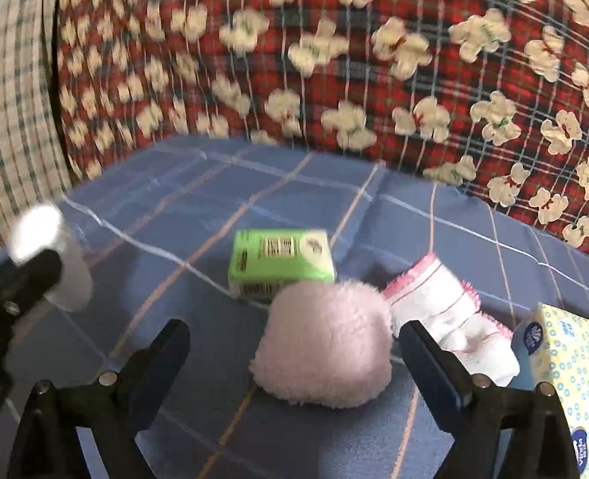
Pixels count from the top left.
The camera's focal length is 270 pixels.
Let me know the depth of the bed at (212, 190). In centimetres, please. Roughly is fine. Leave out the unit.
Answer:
29
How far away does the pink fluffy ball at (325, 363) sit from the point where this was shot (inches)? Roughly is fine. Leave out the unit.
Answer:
4
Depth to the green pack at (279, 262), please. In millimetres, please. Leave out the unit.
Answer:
171
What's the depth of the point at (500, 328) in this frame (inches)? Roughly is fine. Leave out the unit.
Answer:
4
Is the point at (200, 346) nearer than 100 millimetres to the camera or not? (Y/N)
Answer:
N.
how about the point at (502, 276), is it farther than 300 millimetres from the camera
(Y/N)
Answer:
N.
